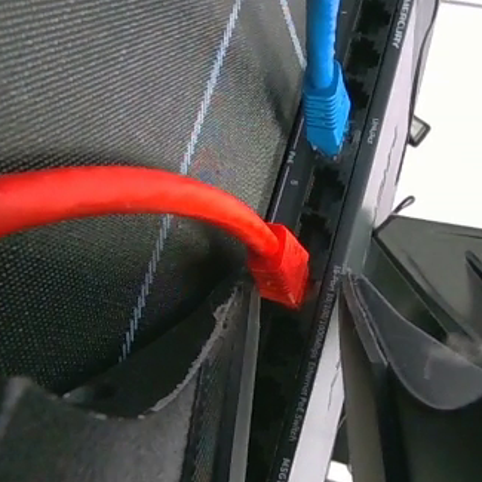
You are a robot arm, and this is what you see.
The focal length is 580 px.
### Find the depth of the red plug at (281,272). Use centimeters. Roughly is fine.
Approximately 13cm

